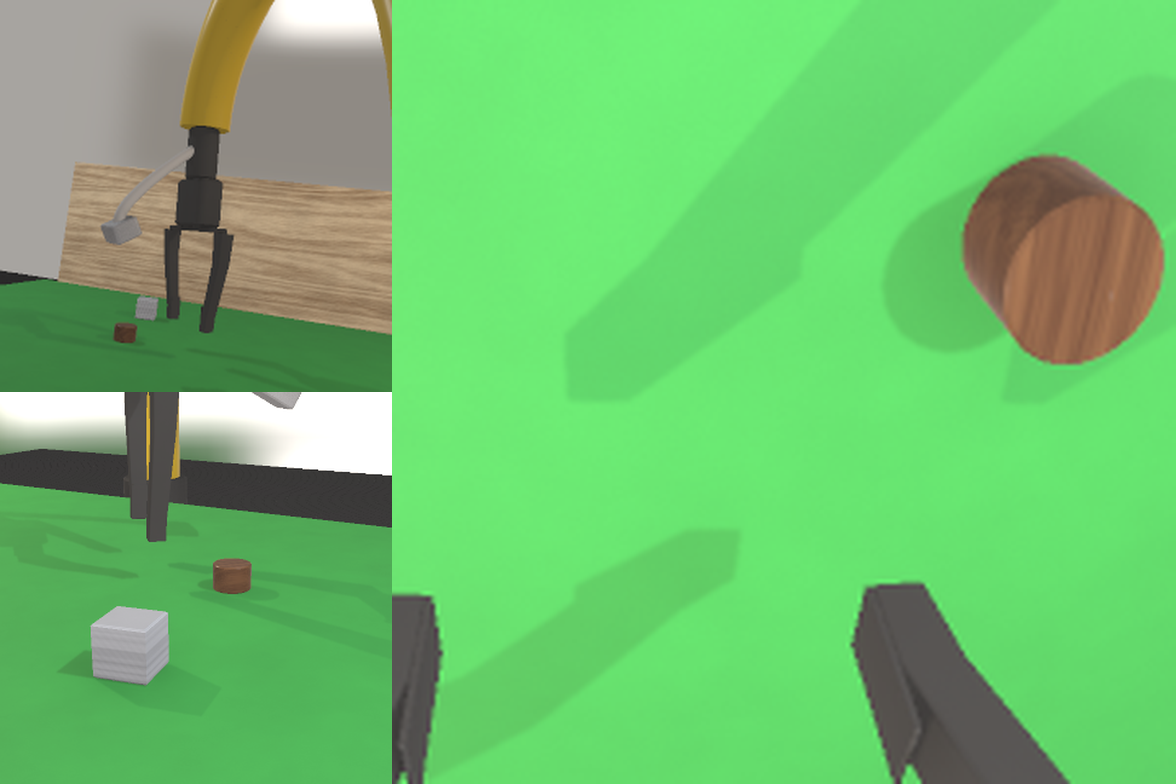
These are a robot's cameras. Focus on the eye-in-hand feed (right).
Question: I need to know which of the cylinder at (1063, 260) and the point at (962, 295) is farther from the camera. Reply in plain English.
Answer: Between the cylinder at (1063, 260) and the point at (962, 295), the one lying at greater depth is the point at (962, 295).

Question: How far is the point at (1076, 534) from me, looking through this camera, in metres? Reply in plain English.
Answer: The camera is separated from the point at (1076, 534) by 0.206 m.

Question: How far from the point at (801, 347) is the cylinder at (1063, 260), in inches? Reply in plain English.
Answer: The estimated distance from the point at (801, 347) to the cylinder at (1063, 260) is 2.0 in.

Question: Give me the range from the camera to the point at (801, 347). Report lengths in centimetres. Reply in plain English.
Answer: Along the camera's viewing axis, the point at (801, 347) is 16.5 cm out.

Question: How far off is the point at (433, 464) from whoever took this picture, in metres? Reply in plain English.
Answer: The distance between the lens and the point at (433, 464) is 0.165 m.

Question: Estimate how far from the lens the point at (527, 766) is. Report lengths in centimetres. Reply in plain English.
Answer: Looking through the camera, the point at (527, 766) is about 22.3 cm away.

